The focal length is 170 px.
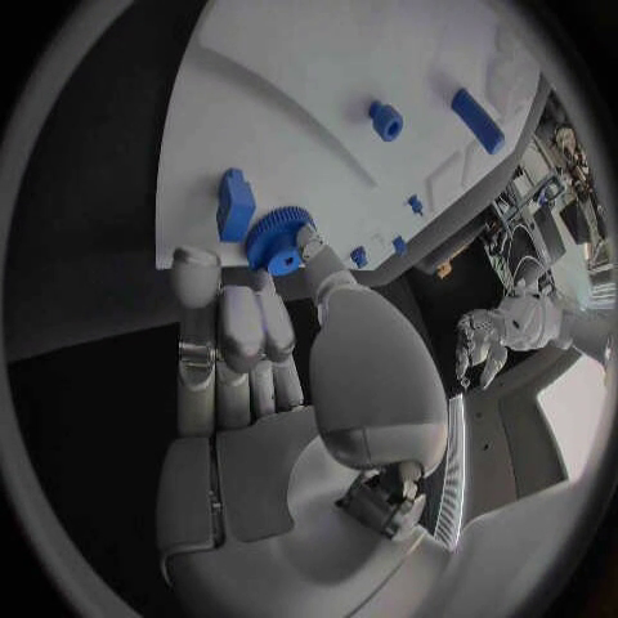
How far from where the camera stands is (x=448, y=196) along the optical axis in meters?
0.182

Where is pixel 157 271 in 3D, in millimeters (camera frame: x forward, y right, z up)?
(107, -115, 23)

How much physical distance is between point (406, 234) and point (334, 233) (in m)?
0.190

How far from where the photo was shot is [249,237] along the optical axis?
121mm

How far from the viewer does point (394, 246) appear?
0.894ft

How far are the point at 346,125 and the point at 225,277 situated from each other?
0.485 ft

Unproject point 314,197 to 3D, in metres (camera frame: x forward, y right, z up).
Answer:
(0.118, 0.008, 0.065)

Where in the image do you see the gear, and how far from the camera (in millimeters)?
(272,240), 120 millimeters

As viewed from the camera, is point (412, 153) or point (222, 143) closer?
point (222, 143)

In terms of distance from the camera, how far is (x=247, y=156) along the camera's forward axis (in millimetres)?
73

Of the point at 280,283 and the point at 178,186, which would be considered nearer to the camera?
the point at 178,186

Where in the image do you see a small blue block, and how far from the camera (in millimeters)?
[236,205], 65 millimeters

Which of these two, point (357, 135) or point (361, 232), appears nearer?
point (357, 135)

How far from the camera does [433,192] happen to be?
0.159 meters

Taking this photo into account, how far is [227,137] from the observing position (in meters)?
0.060

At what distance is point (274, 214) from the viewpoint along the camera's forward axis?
0.366ft

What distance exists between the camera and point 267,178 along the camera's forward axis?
8.9cm

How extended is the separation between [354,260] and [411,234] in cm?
15.3

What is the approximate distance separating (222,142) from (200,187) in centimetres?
2.3
